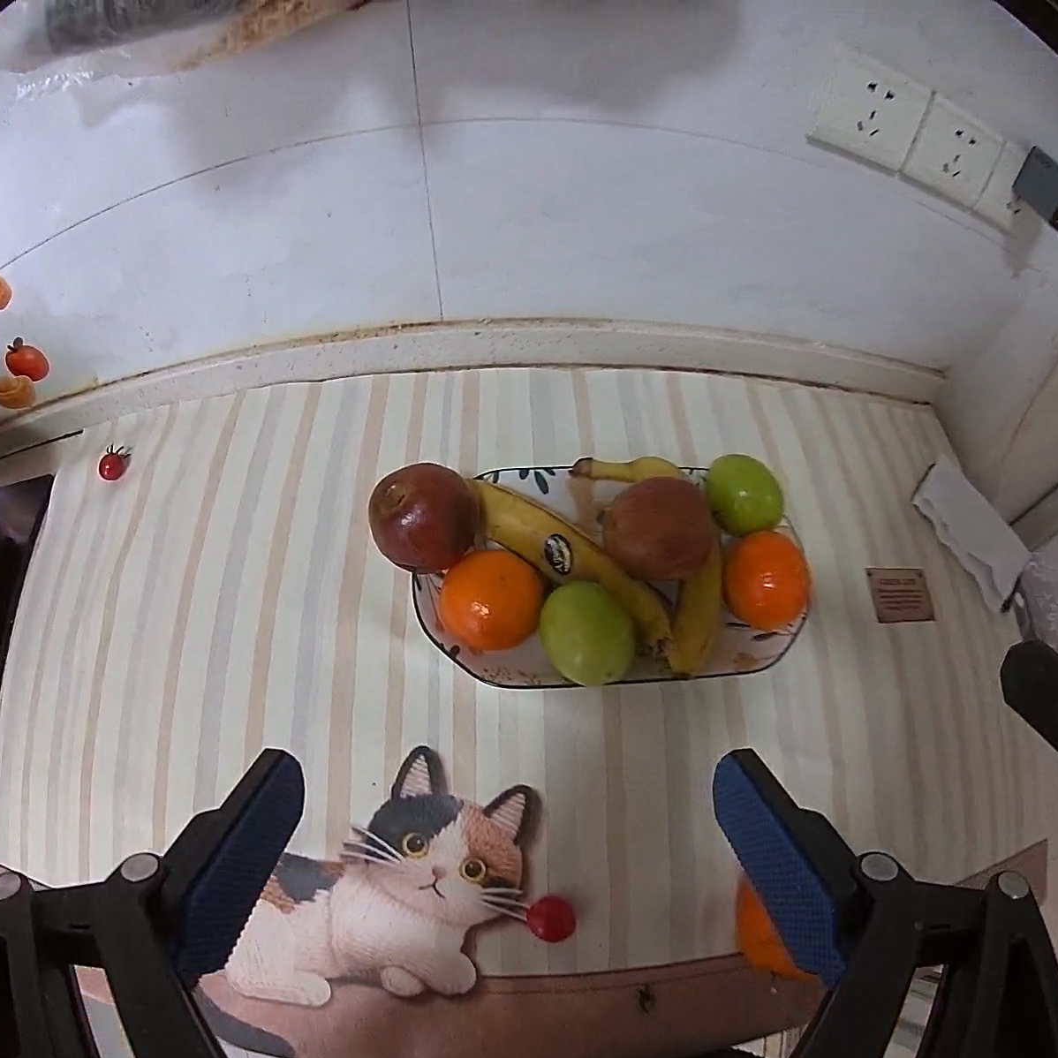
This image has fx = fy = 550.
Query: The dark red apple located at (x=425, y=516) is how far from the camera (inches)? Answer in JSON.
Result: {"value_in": 11.8}
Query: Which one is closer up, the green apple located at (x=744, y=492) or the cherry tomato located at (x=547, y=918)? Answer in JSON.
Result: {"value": "cherry tomato"}
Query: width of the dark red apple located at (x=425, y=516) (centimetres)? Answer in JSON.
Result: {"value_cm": 6.4}
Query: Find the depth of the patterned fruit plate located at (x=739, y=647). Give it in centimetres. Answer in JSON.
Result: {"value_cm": 34.3}
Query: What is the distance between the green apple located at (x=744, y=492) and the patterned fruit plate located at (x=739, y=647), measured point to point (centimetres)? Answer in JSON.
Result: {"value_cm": 10.4}
